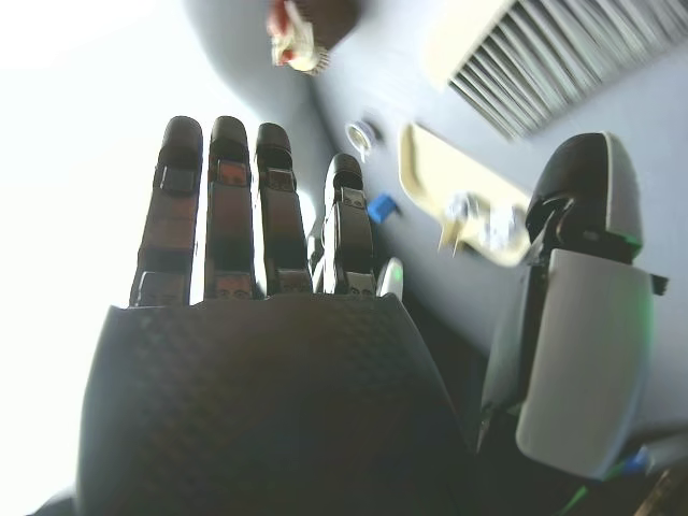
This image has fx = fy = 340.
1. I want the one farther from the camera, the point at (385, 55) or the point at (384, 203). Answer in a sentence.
Looking at the point at (385, 55) and the point at (384, 203), the one further back is the point at (384, 203).
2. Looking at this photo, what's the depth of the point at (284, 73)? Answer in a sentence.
The estimated depth of the point at (284, 73) from the camera is 16.5 in.
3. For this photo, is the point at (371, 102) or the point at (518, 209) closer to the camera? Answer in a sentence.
Looking at the point at (371, 102) and the point at (518, 209), what sits nearer the lens is the point at (518, 209).
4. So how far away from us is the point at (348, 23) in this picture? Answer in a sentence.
The z-distance from the camera to the point at (348, 23) is 12.1 in.
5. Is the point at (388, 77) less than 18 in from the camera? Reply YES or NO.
YES
